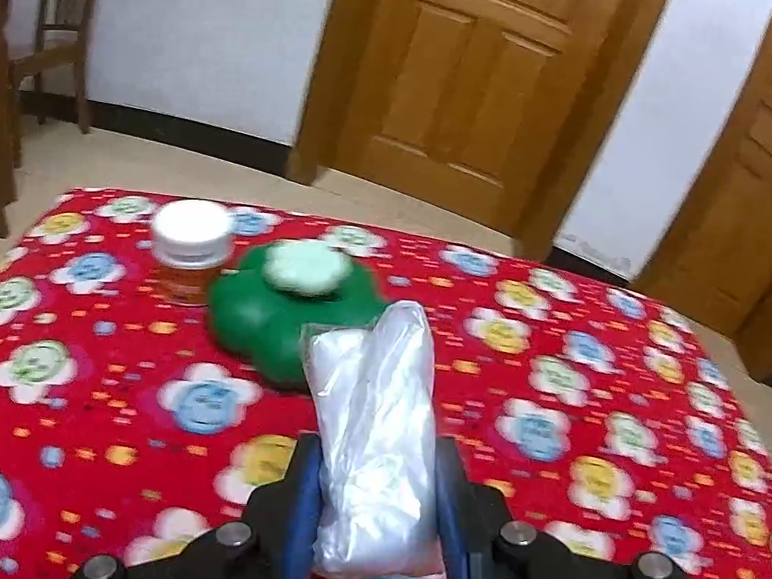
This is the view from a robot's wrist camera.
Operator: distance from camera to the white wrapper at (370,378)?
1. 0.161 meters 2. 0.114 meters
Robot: 2.
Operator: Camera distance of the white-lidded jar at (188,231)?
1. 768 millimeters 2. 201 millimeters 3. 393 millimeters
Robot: 2.
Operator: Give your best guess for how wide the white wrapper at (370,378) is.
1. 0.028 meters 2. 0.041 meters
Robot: 1.
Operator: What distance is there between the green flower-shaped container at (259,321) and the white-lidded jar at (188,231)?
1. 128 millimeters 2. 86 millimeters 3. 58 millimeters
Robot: 3.
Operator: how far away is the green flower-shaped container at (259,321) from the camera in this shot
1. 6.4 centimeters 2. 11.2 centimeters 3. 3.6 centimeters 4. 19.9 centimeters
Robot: 4.
